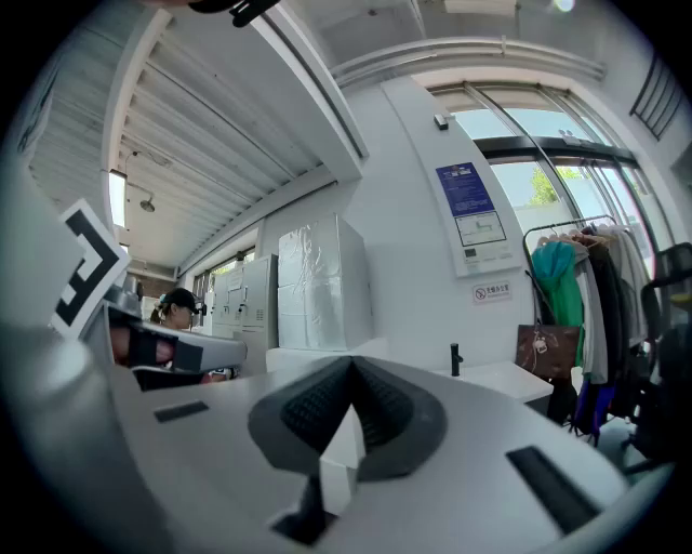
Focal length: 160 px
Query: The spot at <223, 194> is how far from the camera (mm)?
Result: 1614 mm, roughly.
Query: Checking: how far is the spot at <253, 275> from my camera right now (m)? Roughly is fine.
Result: It's roughly 1.01 m from the lens.
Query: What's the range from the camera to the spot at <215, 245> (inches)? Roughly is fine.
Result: 95 in.
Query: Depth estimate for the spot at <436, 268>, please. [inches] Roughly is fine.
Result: That's 38 in.
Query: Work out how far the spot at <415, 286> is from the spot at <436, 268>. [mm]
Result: Roughly 170 mm.
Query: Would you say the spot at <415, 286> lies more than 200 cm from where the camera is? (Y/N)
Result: N
